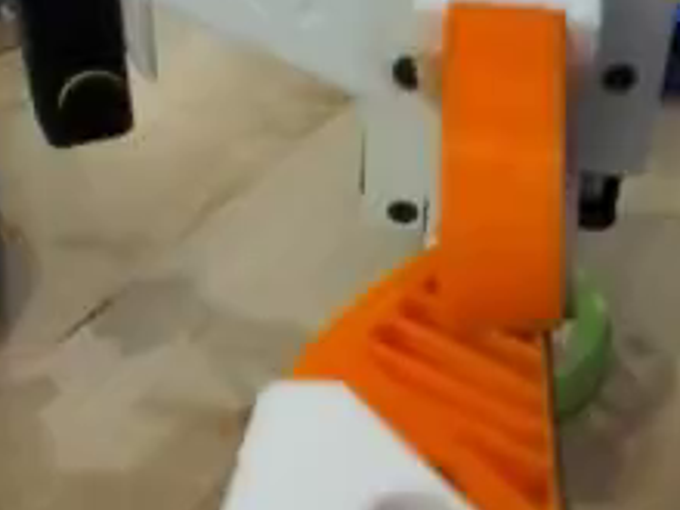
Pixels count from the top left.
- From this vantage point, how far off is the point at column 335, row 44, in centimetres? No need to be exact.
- 28 centimetres
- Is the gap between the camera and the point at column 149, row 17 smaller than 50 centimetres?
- Yep
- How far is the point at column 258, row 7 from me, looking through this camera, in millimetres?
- 295 millimetres
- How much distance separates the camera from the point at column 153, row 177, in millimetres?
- 526 millimetres
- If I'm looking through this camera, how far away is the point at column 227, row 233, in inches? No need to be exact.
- 19 inches
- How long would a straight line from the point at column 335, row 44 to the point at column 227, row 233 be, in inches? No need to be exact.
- 8 inches
